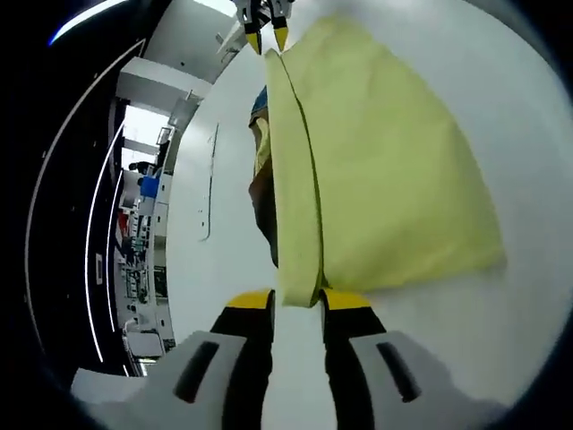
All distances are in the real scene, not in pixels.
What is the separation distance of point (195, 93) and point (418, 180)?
4363 mm

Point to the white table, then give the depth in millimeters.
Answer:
(233,268), 249 millimeters

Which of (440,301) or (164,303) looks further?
(164,303)

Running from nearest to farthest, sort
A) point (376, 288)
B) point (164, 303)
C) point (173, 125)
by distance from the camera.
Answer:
point (376, 288) → point (164, 303) → point (173, 125)

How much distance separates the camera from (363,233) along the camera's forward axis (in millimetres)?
111

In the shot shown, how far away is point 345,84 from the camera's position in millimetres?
155

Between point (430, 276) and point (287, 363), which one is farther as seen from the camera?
point (287, 363)

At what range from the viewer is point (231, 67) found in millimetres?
532

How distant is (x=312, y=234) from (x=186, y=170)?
0.625 meters

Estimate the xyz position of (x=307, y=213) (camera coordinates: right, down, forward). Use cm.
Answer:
(0.9, 0.2, 14.1)

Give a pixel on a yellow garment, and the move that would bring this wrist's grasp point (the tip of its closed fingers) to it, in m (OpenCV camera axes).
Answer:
[393, 170], offset (0.065, -0.076, -0.017)

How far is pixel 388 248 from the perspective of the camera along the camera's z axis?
10.0 centimetres

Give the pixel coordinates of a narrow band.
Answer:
(292, 179)

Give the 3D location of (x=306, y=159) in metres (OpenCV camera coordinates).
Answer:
(0.010, -0.043, 0.156)

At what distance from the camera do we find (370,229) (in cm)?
10.8

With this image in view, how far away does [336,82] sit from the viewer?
6.41 inches

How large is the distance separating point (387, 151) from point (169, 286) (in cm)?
85.6

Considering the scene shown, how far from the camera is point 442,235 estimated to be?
0.085 meters

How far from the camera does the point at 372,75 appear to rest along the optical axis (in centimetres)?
13.6

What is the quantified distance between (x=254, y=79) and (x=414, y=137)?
0.364m
